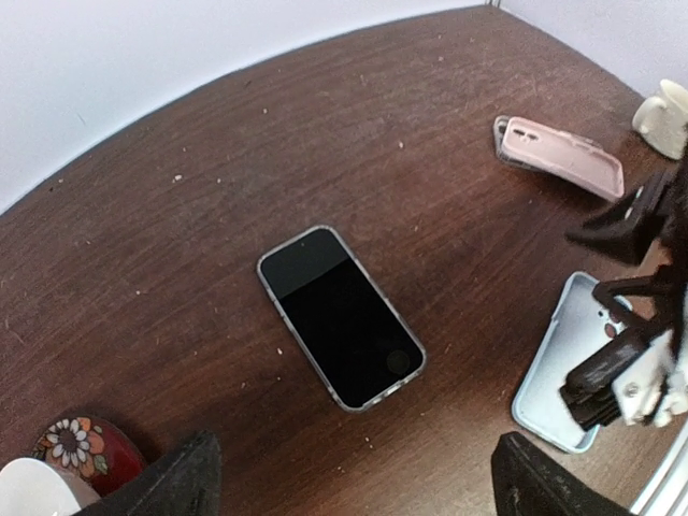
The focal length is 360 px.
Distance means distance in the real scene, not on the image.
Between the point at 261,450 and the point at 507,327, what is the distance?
21.5 cm

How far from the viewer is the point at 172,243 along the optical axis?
0.323 metres

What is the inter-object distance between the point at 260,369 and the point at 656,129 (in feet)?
1.949

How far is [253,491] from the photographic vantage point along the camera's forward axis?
0.219 meters

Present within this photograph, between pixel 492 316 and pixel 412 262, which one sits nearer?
pixel 492 316

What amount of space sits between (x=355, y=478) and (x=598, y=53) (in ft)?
2.771

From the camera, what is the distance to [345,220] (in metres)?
0.331

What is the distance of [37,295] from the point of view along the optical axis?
298 mm

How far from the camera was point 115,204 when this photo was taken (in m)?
0.354

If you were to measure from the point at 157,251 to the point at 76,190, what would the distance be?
19.6cm

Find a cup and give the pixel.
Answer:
[667, 112]

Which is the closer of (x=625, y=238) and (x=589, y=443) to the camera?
(x=625, y=238)

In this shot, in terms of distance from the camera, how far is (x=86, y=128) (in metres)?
0.409

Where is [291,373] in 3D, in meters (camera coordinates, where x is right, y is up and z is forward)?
(-0.047, -0.079, 0.263)

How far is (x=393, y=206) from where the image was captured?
33.7 centimetres

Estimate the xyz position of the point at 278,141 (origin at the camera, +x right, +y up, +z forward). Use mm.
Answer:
(-84, 145, 388)

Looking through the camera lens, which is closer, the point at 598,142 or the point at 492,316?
the point at 492,316

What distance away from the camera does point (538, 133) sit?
14.74 inches
